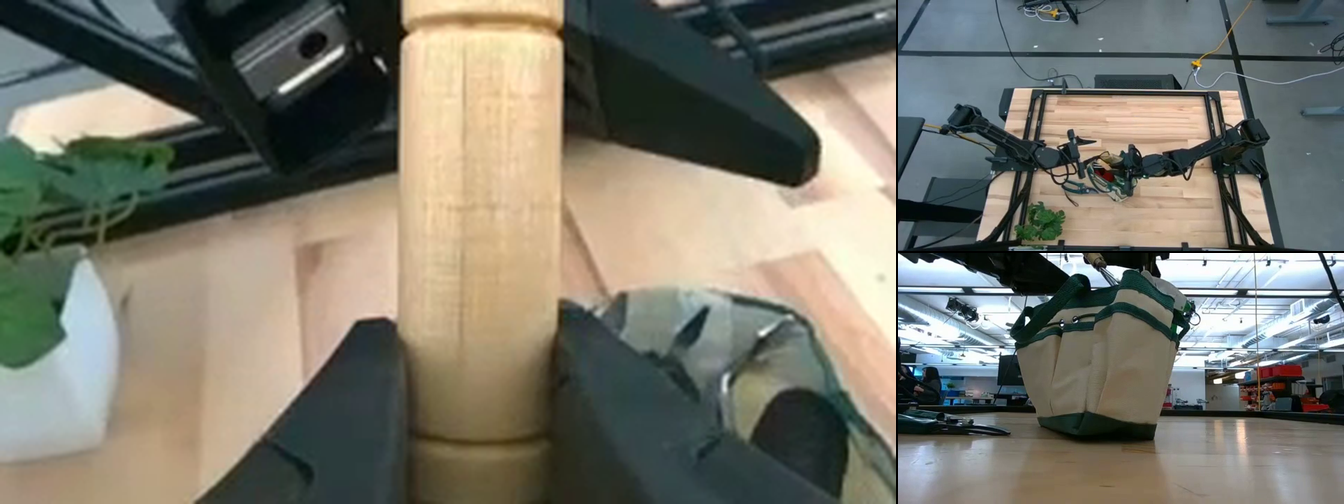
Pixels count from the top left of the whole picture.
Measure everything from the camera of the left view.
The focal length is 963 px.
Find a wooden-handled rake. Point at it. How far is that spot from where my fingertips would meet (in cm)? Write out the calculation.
Where the fingertips would meet: pixel (457, 358), depth ≈ 10.9 cm
Wooden-handled rake: pixel (482, 102), depth ≈ 9.7 cm
Forward = object depth - fingertip depth = 9.7 - 10.9 = -1.2 cm
Right of the fingertips ≈ 0.1 cm
Down from the fingertips ≈ -2.8 cm
Straight-line distance = sqrt(forward^2 + right^2 + down^2) = sqrt((-1.2)^2 + 0.1^2 + (-2.8)^2) = 3.0 cm
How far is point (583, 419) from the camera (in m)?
0.081
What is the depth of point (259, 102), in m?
0.186
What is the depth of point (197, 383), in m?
0.432
